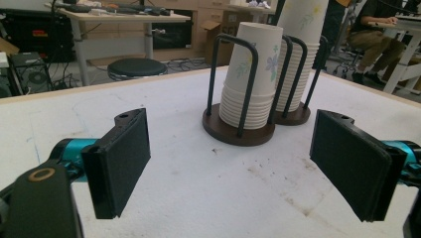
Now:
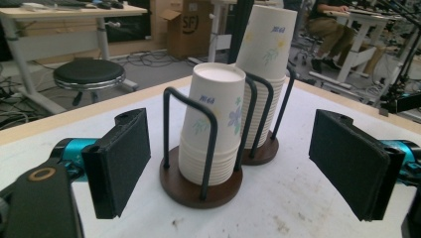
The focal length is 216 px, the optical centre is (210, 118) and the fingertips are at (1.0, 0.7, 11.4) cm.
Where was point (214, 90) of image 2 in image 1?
[256, 36]
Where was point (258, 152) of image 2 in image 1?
[290, 114]
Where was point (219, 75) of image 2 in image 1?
[261, 26]
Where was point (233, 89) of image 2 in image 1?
[272, 37]
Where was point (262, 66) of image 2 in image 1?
[298, 30]
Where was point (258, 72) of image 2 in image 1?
[294, 35]
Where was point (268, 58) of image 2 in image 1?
[304, 22]
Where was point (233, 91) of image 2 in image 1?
[272, 38]
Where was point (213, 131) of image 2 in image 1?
[254, 68]
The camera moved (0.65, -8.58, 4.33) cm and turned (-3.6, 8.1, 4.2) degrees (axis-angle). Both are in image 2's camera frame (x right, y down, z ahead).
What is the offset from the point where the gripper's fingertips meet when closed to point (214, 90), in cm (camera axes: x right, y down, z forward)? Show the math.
In image 1: (256, 36)
Lens distortion: small
Corrected for the turn = (256, 36) rotated by (3.6, -8.1, -4.2) degrees = (219, 20)
Shift in y = 20 - 90 = -70 px
Pixels from centre = 20 - 118 = -98 px
Depth = (focal length * move down - pixels from centre * move ahead) / shift = (216 * (-8.58) - (-98) * 4.33) / (-70) = (-1853.28 - (-424.34)) / (-70) = -1428.94 / (-70) = 20.4 cm
Right of the camera = (x - centre x) * depth / focal length = (214 - 210) * 20.4 / 216 = 0.4 cm
Down from the camera = (y - centre y) * depth / focal length = (90 - 118) * 20.4 / 216 = -2.6 cm
Offset = (right, down, depth) - fingertips = (0.4, -2.6, 20.4) - (1.0, 0.7, 11.4) = (-0.6, -3.3, 9.0) cm
Between the fingers? no
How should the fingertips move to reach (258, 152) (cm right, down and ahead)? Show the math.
In image 1: (290, 114)
Lens distortion: small
Corrected for the turn = (290, 114) rotated by (3.6, -8.1, -4.2) degrees = (256, 96)
Shift in y = 96 - 152 = -56 px
Pixels from centre = 96 - 118 = -22 px
Depth = (focal length * move down - pixels from centre * move ahead) / shift = (216 * (-8.58) - (-22) * 4.33) / (-56) = (-1853.28 - (-95.26)) / (-56) = -1758.02 / (-56) = 31.4 cm
Right of the camera = (x - centre x) * depth / focal length = (258 - 210) * 31.4 / 216 = 7.0 cm
Down from the camera = (y - centre y) * depth / focal length = (152 - 118) * 31.4 / 216 = 4.9 cm
Offset = (right, down, depth) - fingertips = (7.0, 4.9, 31.4) - (1.0, 0.7, 11.4) = (6.0, 4.2, 20.0) cm
Between the fingers? no
